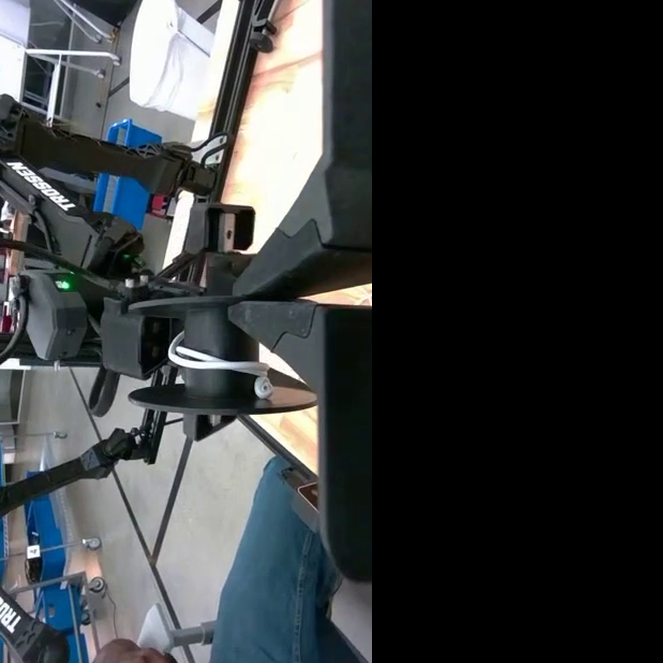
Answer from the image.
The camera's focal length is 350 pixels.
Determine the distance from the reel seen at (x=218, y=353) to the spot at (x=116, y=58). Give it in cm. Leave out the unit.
451.4

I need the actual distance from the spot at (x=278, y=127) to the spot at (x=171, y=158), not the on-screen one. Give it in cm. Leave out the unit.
18.4

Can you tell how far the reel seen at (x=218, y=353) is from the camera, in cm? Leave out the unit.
12.0

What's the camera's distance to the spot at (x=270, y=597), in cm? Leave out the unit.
63.1

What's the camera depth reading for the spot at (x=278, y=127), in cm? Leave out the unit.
55.1

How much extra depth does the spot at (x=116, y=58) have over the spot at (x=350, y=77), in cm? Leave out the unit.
353.3

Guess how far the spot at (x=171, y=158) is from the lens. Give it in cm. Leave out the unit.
61.0

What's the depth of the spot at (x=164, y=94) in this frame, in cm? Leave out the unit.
151.8

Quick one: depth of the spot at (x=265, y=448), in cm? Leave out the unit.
154.7

